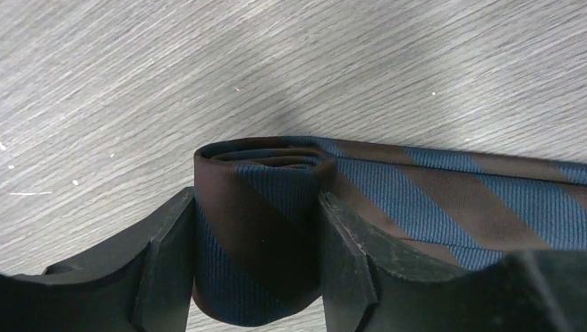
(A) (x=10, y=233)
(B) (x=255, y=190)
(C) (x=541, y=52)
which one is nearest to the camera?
(B) (x=255, y=190)

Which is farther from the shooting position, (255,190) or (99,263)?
(255,190)

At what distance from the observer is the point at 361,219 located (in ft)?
0.369

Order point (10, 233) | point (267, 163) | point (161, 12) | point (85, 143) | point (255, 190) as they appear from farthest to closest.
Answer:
point (10, 233) > point (85, 143) > point (161, 12) > point (267, 163) > point (255, 190)

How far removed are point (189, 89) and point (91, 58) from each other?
2.67 inches

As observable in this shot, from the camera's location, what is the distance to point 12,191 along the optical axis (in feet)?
0.840

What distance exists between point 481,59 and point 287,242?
0.402 feet

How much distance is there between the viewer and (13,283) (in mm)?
40

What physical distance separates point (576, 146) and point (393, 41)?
9.0 centimetres

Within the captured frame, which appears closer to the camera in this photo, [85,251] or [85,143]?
[85,251]

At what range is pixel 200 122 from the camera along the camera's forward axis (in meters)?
0.212

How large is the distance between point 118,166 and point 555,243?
22.9 cm

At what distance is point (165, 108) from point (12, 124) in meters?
0.121

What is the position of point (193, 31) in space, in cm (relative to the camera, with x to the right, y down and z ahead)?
(-5.4, -7.3, 20.3)

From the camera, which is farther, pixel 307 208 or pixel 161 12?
pixel 161 12

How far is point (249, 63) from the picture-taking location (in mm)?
199

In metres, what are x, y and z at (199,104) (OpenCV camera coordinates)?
(-0.053, -0.034, 0.210)

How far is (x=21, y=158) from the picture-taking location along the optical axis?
248 millimetres

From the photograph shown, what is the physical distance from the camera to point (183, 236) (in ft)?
0.373

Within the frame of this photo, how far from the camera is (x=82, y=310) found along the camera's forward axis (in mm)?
51

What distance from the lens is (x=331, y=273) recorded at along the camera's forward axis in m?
0.112

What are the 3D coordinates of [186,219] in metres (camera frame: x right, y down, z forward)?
(-0.033, 0.017, 0.118)

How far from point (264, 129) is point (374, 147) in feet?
0.188
